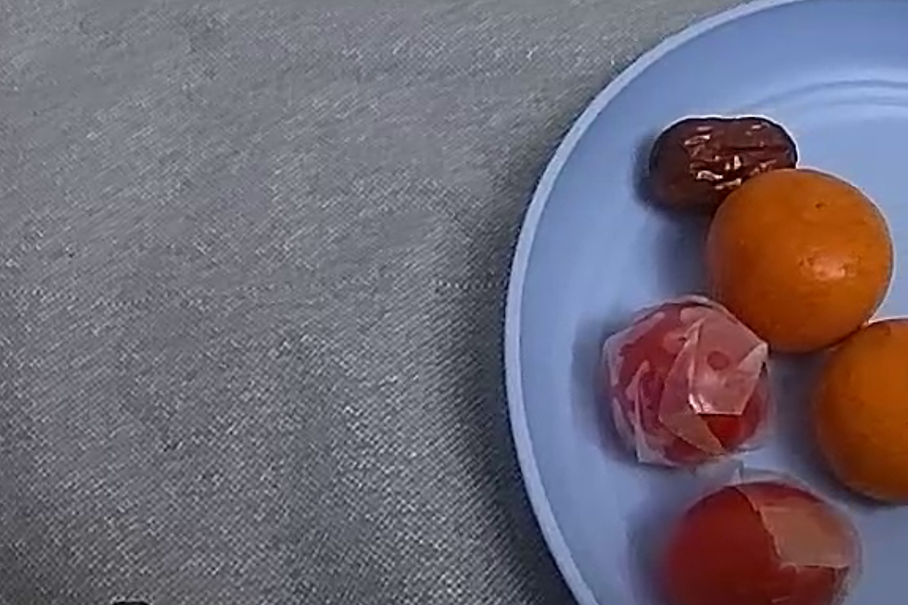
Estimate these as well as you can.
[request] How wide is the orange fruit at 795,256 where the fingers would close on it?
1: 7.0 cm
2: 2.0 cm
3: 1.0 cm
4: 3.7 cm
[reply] 4: 3.7 cm
